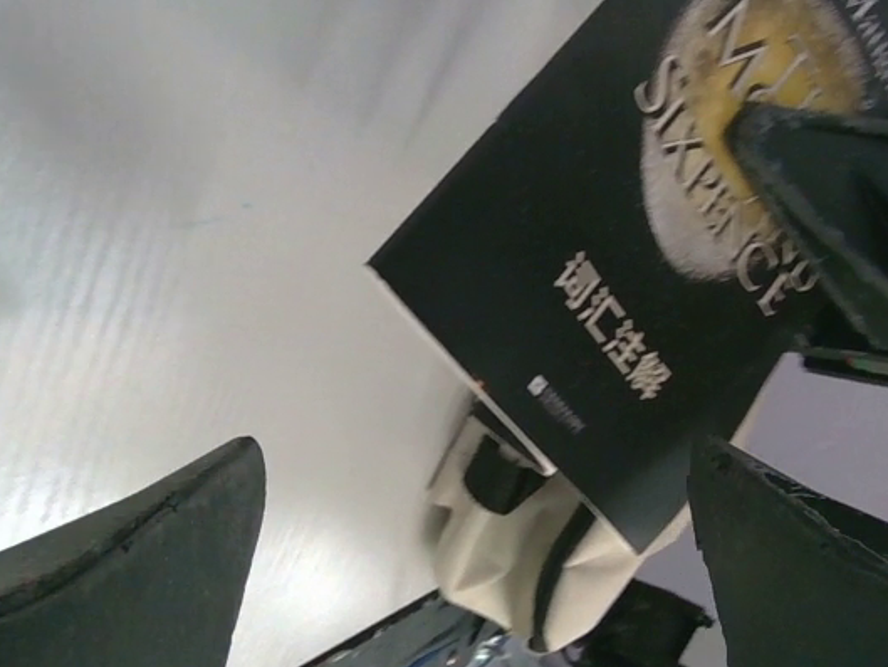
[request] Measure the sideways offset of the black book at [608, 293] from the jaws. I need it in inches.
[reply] About 1.2 in to the right.
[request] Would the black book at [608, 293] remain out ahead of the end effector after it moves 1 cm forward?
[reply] yes
